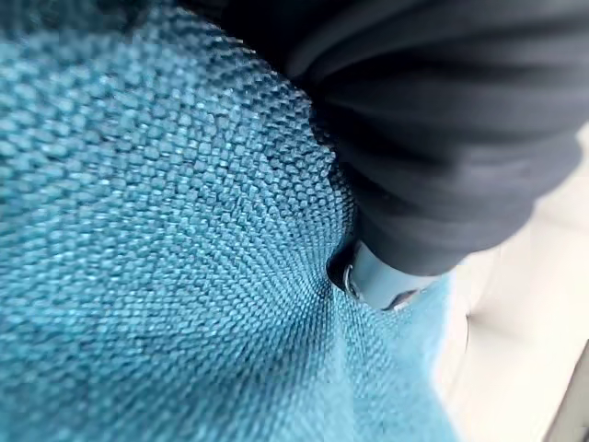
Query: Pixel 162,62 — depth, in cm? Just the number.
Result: 5.5
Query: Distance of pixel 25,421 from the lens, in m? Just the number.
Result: 0.046
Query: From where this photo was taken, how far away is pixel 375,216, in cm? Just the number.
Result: 7.3
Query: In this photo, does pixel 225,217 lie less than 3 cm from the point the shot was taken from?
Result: no
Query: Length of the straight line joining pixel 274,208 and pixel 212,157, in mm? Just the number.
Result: 18
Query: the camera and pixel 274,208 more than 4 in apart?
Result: no
